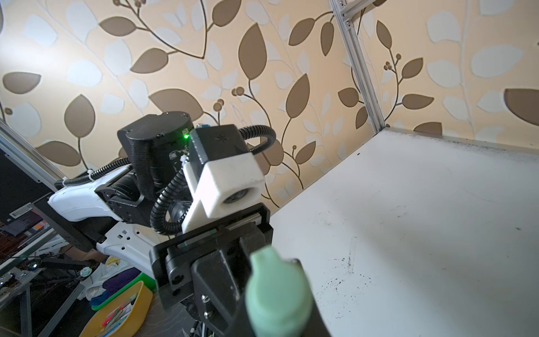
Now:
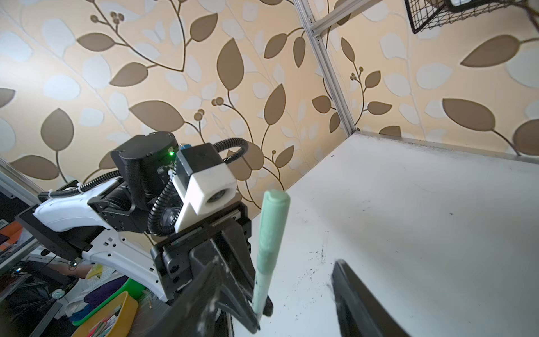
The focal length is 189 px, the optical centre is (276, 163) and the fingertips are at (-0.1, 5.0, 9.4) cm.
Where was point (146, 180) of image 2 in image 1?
[156, 167]
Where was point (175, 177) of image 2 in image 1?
[187, 164]
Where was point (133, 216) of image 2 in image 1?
[141, 208]
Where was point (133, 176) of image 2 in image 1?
[141, 160]
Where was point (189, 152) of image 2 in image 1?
[206, 133]
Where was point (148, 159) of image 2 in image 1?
[158, 141]
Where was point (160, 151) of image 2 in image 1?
[172, 132]
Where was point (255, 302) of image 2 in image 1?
out of view
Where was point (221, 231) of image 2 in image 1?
[239, 238]
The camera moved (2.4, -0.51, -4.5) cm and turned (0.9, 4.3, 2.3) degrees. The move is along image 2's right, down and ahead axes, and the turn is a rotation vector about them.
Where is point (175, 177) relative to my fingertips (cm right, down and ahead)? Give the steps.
In image 1: (187, 164)
Lens distortion: small
Corrected for the turn = (187, 164) rotated by (-0.9, -4.3, -2.3) degrees = (169, 171)
Shift in x = 169 - 175 = -6 px, too small to triangulate
Depth by eye ~ 16.6 cm
Right of the camera = (x - centre x) * depth / focal length = (175 - 276) * 16.6 / 189 = -8.9 cm
Down from the camera = (y - centre y) * depth / focal length = (177 - 163) * 16.6 / 189 = 1.2 cm
Offset = (right, down, depth) - fingertips = (-8.9, 1.2, 16.6) - (-0.1, 5.0, 9.4) = (-8.8, -3.8, 7.2) cm
Would closing now pinch that exact spot? no
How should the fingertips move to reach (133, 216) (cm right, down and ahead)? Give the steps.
In image 1: (141, 208)
Lens distortion: small, but non-square pixels can throw off triangulation
Depth by eye ~ 23.6 cm
Right of the camera ~ -18.0 cm
Down from the camera ~ 6.2 cm
Offset = (right, down, depth) - fingertips = (-18.0, 6.2, 23.6) - (-0.1, 5.0, 9.4) = (-17.9, 1.2, 14.2) cm
Would closing now pinch that exact spot? no
